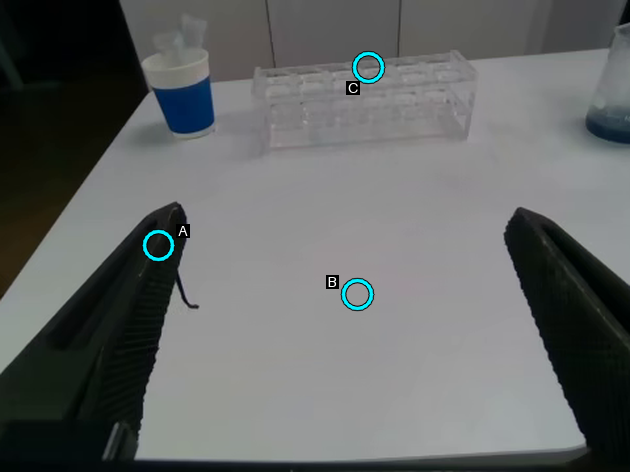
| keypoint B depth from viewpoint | 12.5 inches |
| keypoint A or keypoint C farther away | keypoint C |
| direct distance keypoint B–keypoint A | 9.2 inches |
